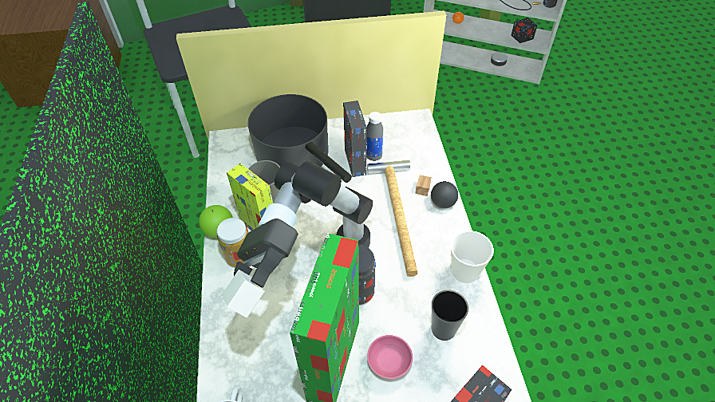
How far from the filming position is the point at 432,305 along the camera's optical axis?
1024mm

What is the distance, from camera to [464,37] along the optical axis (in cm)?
272.8

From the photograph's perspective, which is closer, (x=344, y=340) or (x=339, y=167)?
(x=344, y=340)

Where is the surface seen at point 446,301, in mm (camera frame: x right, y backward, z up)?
(179, -1061, -201)

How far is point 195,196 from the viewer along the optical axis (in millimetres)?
2308

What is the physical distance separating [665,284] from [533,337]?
1.943 ft

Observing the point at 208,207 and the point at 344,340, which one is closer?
the point at 344,340

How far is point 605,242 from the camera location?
214.5 cm

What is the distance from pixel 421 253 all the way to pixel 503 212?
1134 mm

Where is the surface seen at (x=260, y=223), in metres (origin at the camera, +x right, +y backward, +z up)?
(-0.171, -0.930, -0.040)

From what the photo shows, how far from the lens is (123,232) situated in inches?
47.71

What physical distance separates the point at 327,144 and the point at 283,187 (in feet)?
1.432

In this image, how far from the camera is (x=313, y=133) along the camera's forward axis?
4.784 ft

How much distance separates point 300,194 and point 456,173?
1.527 m

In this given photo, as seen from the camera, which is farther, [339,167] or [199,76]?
[199,76]

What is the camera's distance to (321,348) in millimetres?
779

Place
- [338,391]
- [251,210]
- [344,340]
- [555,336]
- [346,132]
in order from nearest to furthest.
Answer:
1. [344,340]
2. [338,391]
3. [251,210]
4. [346,132]
5. [555,336]

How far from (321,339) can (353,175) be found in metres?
0.654

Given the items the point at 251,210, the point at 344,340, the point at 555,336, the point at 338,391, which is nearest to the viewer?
the point at 344,340

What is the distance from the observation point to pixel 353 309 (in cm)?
98.6

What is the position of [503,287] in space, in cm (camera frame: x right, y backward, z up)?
(55.9, -201.6, -33.0)

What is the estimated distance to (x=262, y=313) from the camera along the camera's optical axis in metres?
1.120

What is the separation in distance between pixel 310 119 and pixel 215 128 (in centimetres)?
26.7
